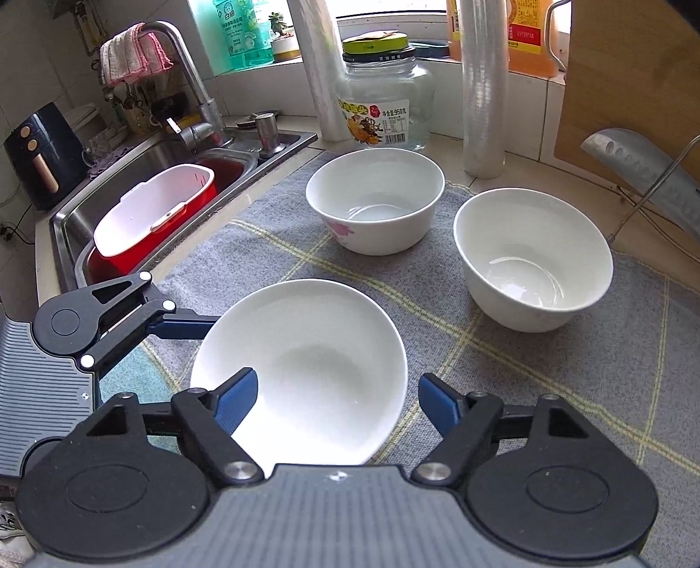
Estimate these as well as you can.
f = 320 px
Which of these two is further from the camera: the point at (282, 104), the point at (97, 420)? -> point at (282, 104)
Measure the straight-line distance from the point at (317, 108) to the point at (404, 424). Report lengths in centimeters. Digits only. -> 40.6
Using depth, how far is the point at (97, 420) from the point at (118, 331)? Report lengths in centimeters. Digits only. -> 9.9
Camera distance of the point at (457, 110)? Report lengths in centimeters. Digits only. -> 36.2
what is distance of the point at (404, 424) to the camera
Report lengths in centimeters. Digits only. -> 17.7
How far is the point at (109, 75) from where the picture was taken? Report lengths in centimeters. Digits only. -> 36.7
